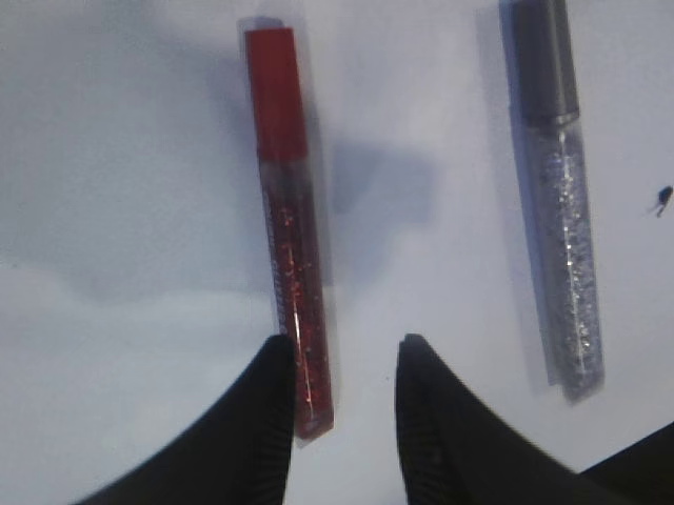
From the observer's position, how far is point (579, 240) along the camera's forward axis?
0.15 m

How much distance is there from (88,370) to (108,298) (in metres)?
0.03

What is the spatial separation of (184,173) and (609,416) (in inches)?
6.64

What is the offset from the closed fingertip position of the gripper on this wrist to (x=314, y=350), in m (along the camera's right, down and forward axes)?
(-0.009, 0.003, 0.035)

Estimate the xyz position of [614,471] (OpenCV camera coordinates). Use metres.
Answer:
(0.106, 0.090, 0.199)

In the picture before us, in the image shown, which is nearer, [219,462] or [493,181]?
[219,462]

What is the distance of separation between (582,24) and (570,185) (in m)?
0.04

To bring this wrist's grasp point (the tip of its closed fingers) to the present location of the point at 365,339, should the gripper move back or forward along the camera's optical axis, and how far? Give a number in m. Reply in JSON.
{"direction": "forward", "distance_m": 0.049}

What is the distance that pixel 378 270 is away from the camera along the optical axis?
6.31 inches

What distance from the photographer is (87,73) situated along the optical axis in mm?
134

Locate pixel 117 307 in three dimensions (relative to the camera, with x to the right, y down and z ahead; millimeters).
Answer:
(-67, 22, 158)

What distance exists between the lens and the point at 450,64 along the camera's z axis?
0.458 feet

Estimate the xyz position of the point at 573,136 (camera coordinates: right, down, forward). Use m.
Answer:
(0.063, -0.027, 0.140)

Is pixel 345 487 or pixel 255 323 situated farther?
pixel 345 487

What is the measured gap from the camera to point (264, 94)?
13.1 cm

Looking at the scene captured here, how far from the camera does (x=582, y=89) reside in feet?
0.47

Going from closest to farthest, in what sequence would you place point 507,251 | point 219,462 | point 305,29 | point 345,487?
point 219,462, point 305,29, point 507,251, point 345,487

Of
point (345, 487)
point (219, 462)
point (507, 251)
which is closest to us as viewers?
point (219, 462)

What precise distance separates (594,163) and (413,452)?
0.334 ft

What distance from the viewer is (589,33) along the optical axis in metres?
0.14

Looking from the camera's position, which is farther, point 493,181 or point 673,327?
point 673,327

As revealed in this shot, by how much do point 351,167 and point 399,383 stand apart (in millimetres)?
63

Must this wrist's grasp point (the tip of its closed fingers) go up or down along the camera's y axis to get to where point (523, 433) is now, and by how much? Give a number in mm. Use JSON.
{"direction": "down", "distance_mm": 40}

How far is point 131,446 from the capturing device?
0.18m

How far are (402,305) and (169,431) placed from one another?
9.0 centimetres

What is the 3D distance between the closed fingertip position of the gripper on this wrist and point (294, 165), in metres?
0.05

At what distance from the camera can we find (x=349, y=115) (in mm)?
142
